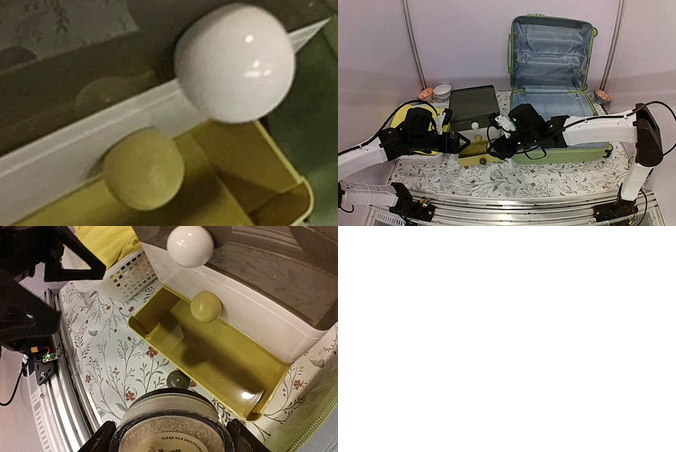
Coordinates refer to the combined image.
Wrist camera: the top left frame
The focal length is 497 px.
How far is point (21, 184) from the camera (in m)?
0.141
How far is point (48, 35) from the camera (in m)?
0.077
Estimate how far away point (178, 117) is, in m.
0.184
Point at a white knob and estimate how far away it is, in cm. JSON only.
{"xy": [235, 60], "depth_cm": 10.6}
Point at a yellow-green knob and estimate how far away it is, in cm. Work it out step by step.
Position in the image: (143, 170)
Edges: (112, 193), (179, 148)
Apparent size = √((179 - 112)² + (193 - 148)²) = 81 px
Real size ≈ 2.8 cm
Depth = focal length × real size / apparent size = 497 × 2.8 / 81 = 17.2 cm
